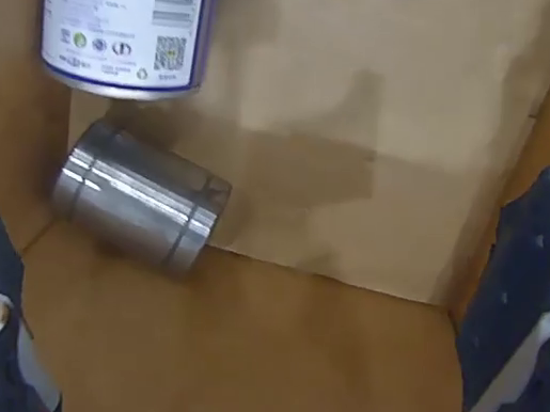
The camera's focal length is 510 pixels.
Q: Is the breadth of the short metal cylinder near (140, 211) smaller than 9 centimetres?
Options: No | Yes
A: Yes
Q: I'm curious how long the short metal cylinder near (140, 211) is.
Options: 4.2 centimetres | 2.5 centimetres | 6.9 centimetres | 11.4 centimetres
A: 6.9 centimetres
